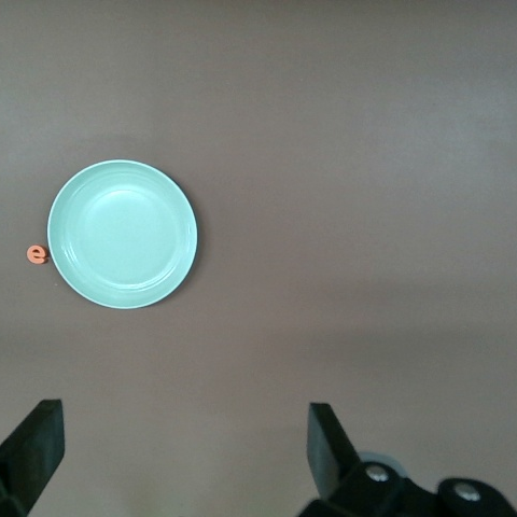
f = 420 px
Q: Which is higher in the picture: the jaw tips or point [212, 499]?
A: The jaw tips.
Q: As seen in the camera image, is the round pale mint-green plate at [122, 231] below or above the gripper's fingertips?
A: Above.
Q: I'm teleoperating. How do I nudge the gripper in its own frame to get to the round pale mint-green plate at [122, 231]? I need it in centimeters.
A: Left: 12 centimeters; up: 5 centimeters; forward: 42 centimeters.
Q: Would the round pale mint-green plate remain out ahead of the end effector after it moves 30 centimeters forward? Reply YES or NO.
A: YES.
